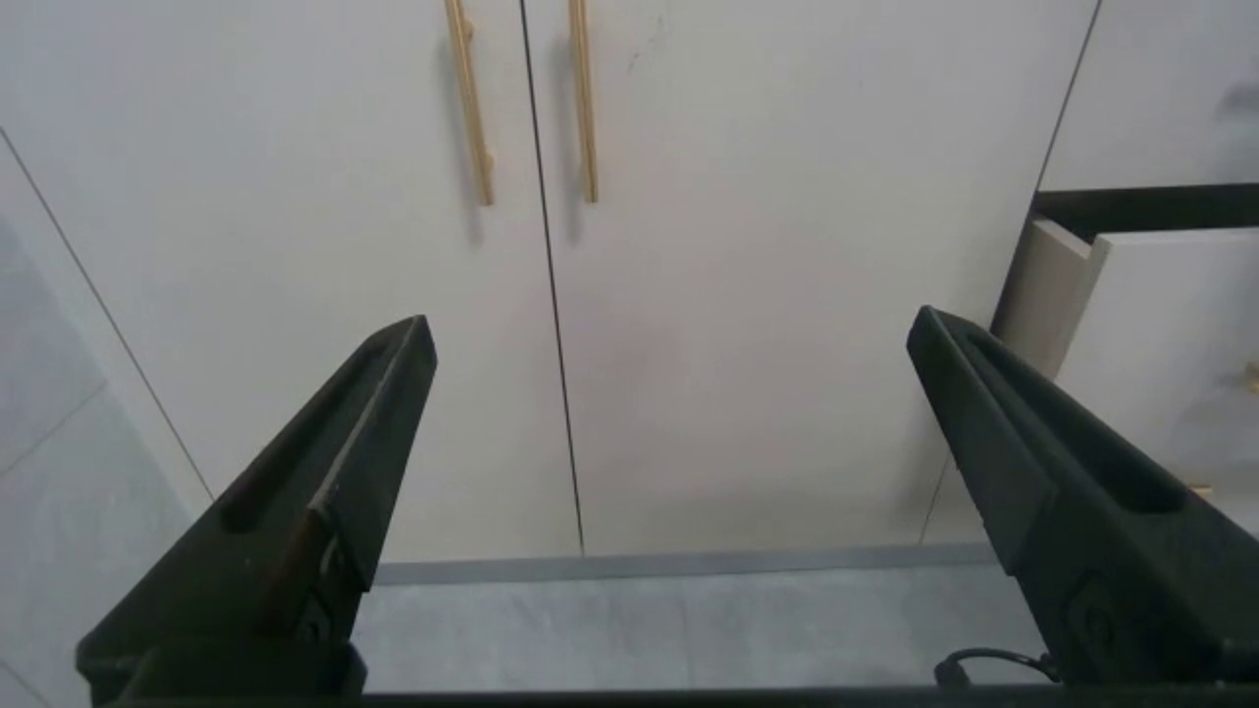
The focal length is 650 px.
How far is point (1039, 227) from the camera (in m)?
0.537
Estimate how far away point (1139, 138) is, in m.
0.491
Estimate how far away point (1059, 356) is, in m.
0.531
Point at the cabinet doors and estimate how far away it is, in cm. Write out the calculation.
Pixel: (789, 295)
Opposite edges: (557, 277), (1004, 277)
Apparent span = 1004 - 557 = 447 px
Actual span: about 38.7 cm
Distance from the camera = focal length * actual span / apparent span = 650 * 38.7 / 447 = 56.3 cm
